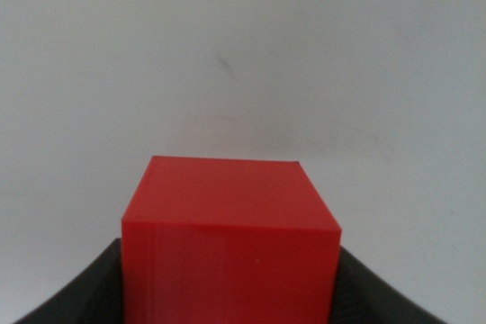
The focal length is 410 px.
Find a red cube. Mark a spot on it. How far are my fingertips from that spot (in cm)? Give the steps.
Where the fingertips would meet: pixel (222, 269), depth: about 11.9 cm
Red cube: pixel (230, 229), depth: about 9.3 cm
Ahead = object depth - fingertip depth = 9.3 - 11.9 = -2.6 cm
Right of the fingertips: about 0.1 cm
Down from the fingertips: about -1.6 cm
Straight-line distance = sqrt(ahead^2 + right^2 + down^2) = sqrt((-2.6)^2 + 0.1^2 + (-1.6)^2) = 3.1 cm
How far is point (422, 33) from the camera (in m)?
0.17
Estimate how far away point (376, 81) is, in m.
0.17
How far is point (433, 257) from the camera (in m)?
0.20
